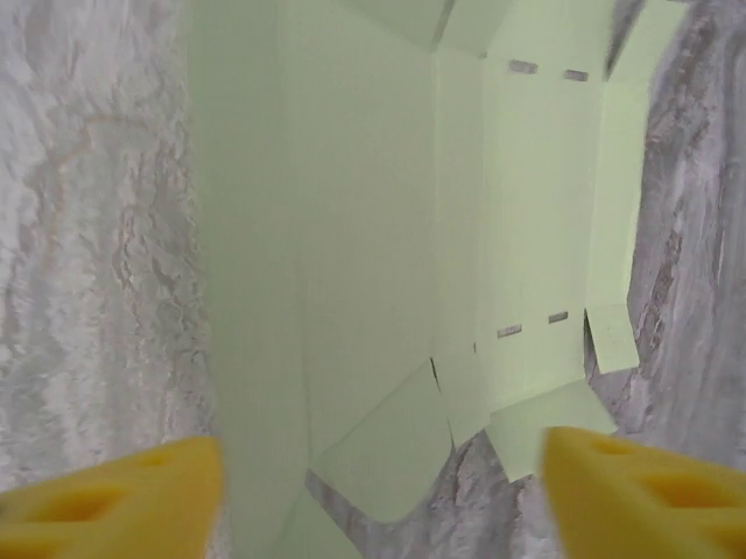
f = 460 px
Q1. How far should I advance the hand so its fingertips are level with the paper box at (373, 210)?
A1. Something like 12.8cm.

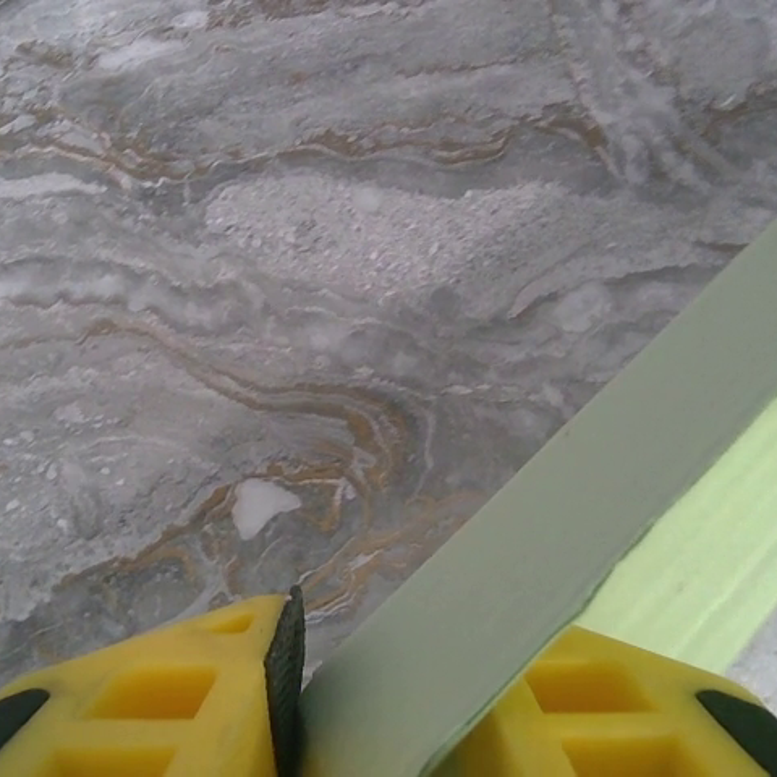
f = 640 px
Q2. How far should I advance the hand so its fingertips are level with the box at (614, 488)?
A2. Something like 0.6cm.

